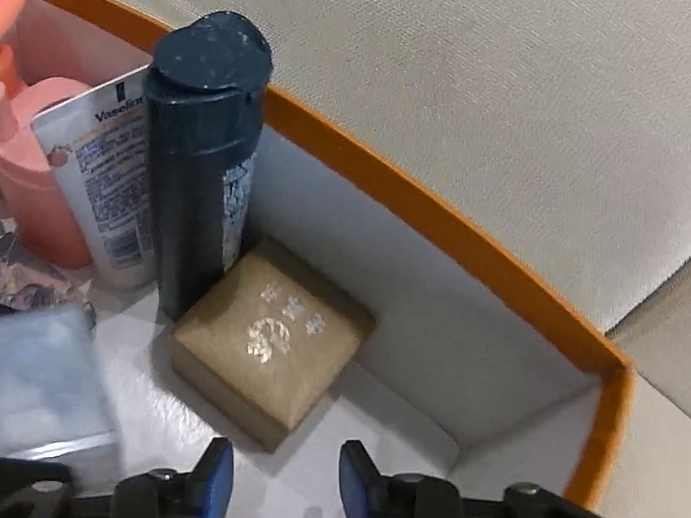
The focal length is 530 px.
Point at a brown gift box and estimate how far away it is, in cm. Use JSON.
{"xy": [268, 340], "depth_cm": 22.3}
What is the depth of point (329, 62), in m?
0.36
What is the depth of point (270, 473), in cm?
23.9
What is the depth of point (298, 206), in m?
0.23
